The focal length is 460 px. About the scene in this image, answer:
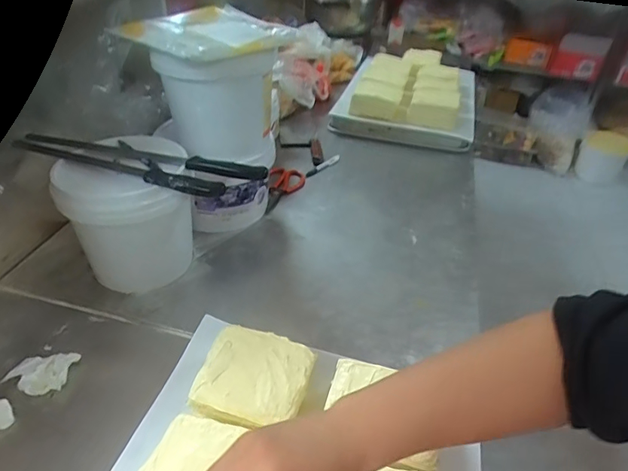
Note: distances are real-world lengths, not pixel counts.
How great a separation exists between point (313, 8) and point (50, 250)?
1.15m

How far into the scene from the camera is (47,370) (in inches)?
23.52

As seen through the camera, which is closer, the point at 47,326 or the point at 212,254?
the point at 47,326

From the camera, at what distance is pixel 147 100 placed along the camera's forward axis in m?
0.87

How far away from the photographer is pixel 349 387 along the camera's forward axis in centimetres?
52.9

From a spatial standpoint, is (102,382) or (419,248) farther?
(419,248)

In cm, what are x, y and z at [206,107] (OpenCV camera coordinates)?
(-17.3, -20.6, 74.3)

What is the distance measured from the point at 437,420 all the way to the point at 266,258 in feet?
1.67

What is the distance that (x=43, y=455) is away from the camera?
1.787 feet

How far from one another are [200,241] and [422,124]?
0.62 metres

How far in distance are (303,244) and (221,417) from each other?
15.50 inches

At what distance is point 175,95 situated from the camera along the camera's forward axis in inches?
28.79

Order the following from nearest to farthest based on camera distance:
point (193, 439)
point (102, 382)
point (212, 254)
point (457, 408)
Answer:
point (457, 408) < point (193, 439) < point (102, 382) < point (212, 254)

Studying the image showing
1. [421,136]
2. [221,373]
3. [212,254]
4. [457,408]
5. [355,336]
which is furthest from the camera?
[421,136]

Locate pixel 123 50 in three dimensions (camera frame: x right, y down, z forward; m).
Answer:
(-0.315, -0.306, 0.764)

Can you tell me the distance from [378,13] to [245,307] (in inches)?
42.02

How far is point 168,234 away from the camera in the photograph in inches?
27.06

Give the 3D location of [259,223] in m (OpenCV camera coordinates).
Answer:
(-0.105, -0.024, 0.883)

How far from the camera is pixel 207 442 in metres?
0.47

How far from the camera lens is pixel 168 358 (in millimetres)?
655

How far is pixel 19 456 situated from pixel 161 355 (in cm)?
19.4

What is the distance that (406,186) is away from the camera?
1117mm

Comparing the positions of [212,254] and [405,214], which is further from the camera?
[405,214]
